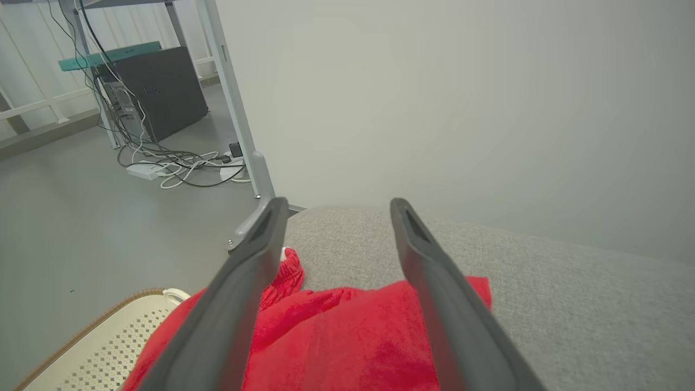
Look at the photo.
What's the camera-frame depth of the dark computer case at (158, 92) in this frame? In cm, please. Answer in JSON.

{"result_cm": 145.2}

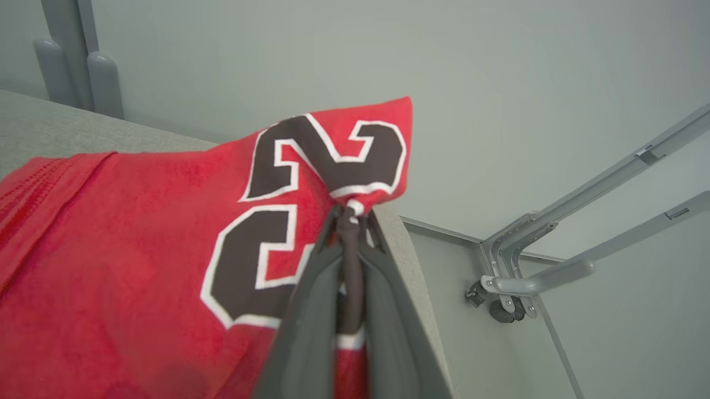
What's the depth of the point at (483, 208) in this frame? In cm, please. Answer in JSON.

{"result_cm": 74.2}

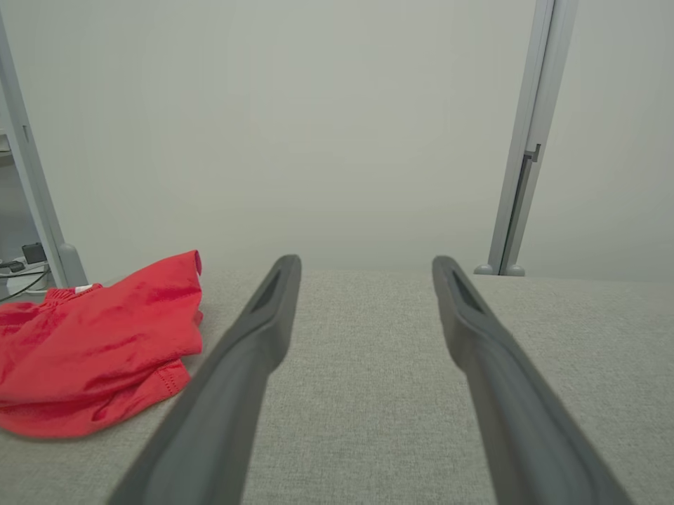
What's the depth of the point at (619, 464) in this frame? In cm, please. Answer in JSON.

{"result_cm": 19.7}

